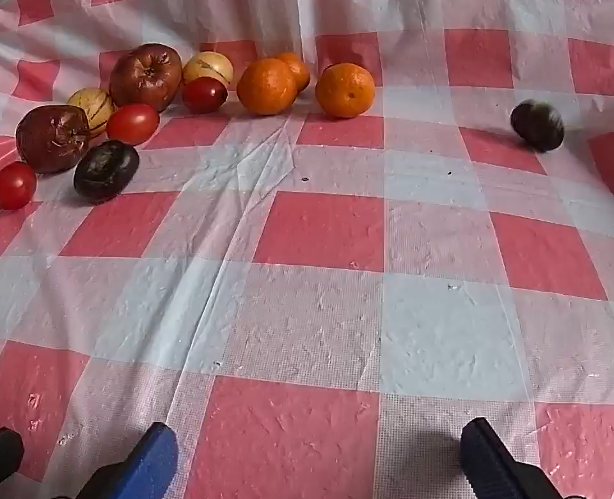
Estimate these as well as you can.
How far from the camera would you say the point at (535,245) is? about 17.5 centimeters
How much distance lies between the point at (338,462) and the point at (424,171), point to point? about 17.1 centimeters
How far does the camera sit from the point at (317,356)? about 13.3 centimeters
